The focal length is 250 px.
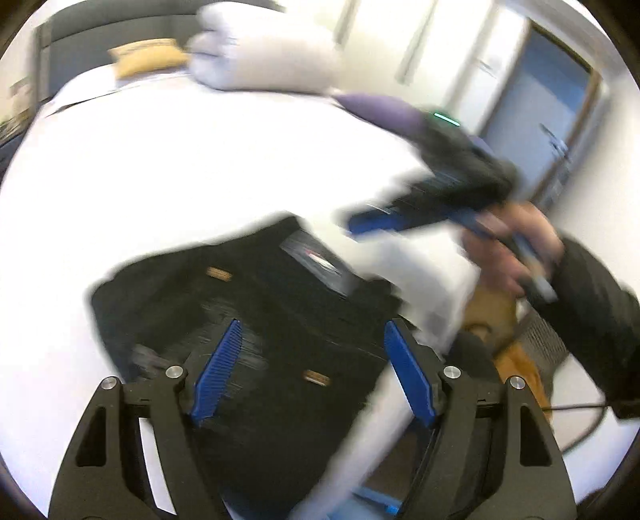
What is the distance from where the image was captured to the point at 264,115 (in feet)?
2.08

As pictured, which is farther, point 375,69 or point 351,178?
point 375,69

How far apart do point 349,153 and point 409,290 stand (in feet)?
1.34

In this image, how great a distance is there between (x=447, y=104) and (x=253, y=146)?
2.89m

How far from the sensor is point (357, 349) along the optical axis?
0.24 meters

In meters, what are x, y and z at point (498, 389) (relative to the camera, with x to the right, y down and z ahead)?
(0.069, 0.049, 0.064)

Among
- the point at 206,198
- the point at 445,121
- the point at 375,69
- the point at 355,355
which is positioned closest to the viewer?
the point at 445,121

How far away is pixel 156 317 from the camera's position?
0.18 m

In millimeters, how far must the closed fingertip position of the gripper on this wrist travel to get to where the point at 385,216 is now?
122

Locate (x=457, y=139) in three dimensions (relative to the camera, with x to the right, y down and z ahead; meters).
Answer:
(0.121, -0.101, 0.165)

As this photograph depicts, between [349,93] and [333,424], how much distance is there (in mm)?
1124

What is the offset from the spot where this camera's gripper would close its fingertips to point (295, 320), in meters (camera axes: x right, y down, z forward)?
(-0.018, 0.026, 0.111)

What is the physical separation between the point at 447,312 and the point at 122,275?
0.41m

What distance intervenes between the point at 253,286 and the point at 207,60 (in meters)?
1.12

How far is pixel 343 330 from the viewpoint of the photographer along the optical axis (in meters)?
0.25

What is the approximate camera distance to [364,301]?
0.925ft

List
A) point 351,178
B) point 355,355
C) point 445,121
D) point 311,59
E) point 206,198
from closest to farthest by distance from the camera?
point 445,121
point 355,355
point 206,198
point 351,178
point 311,59

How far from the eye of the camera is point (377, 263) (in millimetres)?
339

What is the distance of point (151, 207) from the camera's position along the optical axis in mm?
295

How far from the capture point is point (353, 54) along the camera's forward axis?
74.55 inches

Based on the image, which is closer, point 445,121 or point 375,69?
point 445,121

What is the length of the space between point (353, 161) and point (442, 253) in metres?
0.30

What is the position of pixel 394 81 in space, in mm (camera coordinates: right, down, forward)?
(878, -1947, 2102)

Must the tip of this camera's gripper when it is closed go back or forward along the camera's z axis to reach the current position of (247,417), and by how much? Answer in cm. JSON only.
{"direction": "forward", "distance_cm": 4.0}

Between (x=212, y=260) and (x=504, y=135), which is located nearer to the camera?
(x=212, y=260)

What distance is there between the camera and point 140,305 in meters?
0.18

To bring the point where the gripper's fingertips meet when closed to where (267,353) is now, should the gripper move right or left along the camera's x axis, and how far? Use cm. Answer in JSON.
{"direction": "left", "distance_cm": 4.2}
